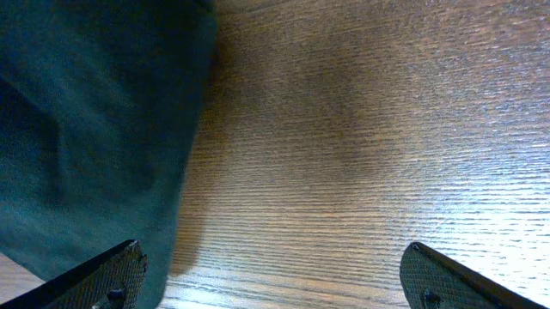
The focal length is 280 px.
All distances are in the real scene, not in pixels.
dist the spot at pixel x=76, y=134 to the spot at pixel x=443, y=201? 20.2 cm
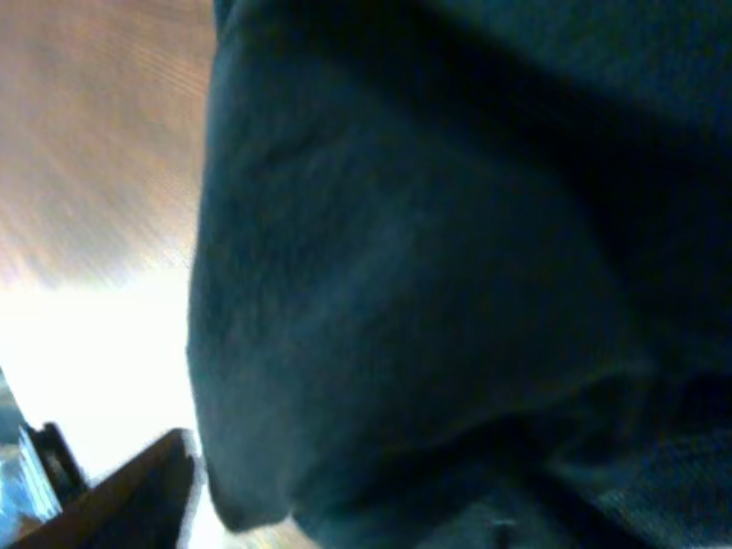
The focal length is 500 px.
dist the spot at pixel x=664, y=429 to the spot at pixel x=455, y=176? 5.9 cm
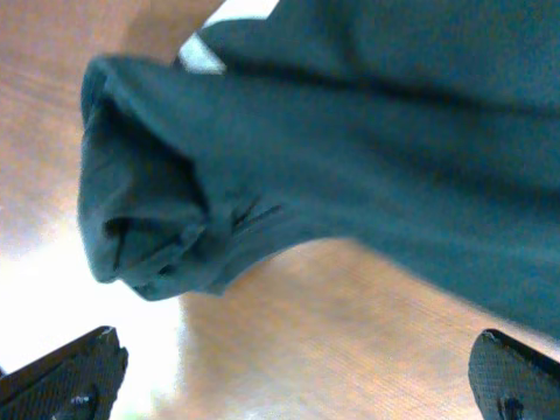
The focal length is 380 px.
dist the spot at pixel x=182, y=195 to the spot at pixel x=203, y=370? 13.2 cm
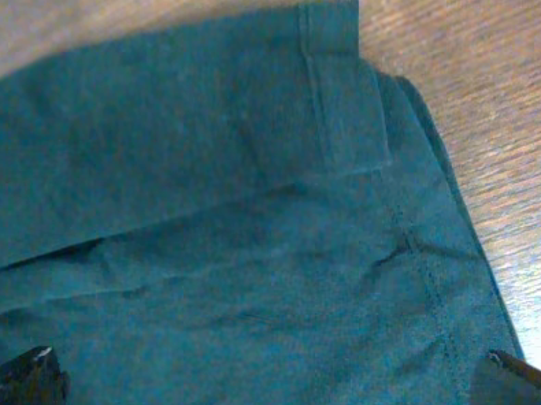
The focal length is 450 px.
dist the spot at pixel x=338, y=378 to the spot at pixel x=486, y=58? 14.2 cm
